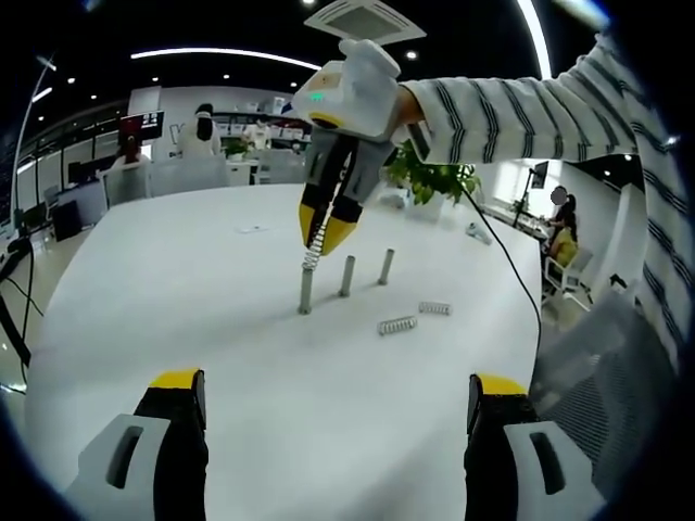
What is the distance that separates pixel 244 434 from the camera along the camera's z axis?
0.432 feet

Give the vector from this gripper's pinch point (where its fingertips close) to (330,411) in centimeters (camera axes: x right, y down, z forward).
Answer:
(-1.3, 6.0, 5.1)

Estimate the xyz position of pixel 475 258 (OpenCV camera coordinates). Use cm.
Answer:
(37.3, -3.4, 56.8)

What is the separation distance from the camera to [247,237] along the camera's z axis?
0.453 meters

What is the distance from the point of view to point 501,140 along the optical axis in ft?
0.595

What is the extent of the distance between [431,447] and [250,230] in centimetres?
50.6

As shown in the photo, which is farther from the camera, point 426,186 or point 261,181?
point 261,181

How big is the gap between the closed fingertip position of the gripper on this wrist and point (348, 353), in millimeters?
118

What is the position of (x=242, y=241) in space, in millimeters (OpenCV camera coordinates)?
(-202, -60, 434)

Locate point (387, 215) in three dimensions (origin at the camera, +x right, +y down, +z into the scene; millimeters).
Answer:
(165, -203, 815)

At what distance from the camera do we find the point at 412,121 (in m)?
0.193

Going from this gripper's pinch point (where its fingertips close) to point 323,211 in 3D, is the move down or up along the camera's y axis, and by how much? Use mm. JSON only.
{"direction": "up", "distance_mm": 120}

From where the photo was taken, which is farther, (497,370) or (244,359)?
(497,370)

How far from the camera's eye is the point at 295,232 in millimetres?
513

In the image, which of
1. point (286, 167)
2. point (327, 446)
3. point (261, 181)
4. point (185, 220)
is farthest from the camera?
point (261, 181)

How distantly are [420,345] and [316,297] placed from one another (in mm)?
150

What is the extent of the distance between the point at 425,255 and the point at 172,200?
896 millimetres

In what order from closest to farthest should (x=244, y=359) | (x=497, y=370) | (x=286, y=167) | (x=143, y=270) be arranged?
(x=244, y=359) → (x=497, y=370) → (x=143, y=270) → (x=286, y=167)

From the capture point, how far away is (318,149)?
0.204 m

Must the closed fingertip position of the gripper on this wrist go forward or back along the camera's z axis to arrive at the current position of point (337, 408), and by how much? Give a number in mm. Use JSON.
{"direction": "forward", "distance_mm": 55}

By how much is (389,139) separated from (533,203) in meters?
3.032

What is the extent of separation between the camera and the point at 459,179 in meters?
0.760

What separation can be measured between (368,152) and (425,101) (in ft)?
0.290

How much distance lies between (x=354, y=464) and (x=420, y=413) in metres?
0.079

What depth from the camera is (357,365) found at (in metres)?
0.218

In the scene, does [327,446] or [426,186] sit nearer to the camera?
[327,446]

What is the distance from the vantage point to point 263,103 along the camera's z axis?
4.340 meters
